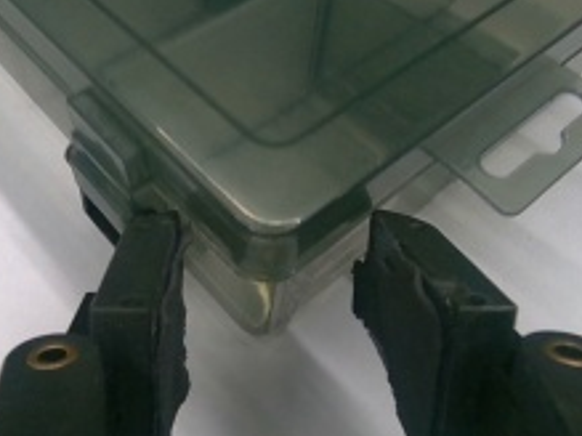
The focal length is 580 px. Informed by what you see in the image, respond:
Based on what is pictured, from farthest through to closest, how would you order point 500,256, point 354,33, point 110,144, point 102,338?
point 500,256 → point 354,33 → point 110,144 → point 102,338

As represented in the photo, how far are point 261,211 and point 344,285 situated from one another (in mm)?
51

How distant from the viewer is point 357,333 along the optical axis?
0.13 m

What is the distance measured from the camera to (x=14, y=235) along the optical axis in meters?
0.14

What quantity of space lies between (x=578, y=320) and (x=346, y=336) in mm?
54

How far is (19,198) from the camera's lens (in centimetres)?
14.3

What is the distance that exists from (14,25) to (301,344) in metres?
0.09

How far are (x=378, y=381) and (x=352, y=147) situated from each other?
54mm

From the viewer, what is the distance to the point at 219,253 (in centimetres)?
8.6

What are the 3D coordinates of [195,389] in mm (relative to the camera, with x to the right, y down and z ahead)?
(-20, 36, 121)

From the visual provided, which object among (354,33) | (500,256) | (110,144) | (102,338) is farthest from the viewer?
(500,256)

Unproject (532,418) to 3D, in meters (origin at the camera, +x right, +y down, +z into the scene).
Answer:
(0.026, 0.022, 0.065)

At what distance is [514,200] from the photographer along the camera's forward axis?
11.2 centimetres

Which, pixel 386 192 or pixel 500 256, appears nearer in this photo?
pixel 386 192

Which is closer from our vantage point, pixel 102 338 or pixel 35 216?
pixel 102 338

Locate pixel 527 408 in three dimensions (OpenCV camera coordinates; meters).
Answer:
(0.026, 0.021, 0.066)

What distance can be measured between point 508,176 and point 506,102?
16 millimetres

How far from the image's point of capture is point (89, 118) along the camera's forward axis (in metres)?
0.10

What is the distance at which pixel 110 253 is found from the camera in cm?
13.6

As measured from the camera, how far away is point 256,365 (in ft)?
0.41

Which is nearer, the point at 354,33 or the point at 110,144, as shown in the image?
the point at 110,144

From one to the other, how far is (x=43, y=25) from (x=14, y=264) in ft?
0.20

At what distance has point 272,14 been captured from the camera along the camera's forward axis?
0.340 feet
